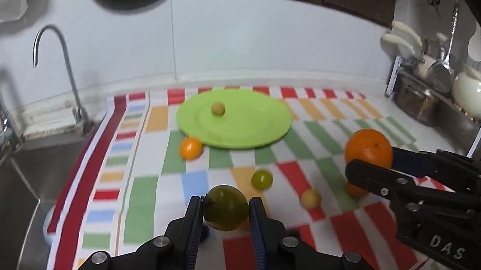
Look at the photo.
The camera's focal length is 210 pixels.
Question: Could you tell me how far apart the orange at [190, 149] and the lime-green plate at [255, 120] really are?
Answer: Approx. 15.7 cm

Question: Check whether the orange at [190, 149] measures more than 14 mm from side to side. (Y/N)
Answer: Y

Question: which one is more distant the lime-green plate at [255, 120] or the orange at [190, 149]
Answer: The lime-green plate

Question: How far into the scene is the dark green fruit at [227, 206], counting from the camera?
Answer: Approx. 11.2 cm

